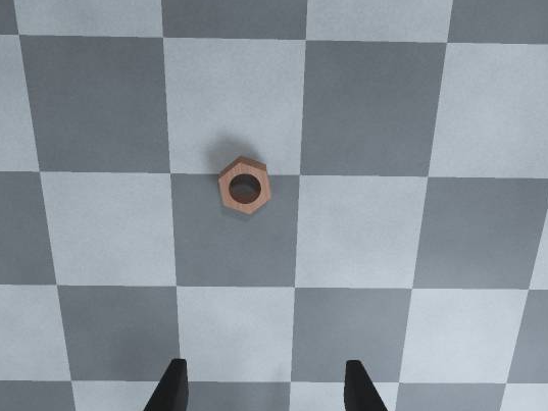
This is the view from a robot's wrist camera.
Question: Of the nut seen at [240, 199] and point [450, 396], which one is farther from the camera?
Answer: point [450, 396]

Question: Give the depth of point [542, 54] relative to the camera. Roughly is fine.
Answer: about 16 cm

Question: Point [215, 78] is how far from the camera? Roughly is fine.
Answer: about 16 cm

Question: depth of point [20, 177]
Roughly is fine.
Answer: about 17 cm

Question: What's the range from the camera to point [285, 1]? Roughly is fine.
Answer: about 15 cm

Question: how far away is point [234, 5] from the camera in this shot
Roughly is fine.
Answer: about 15 cm

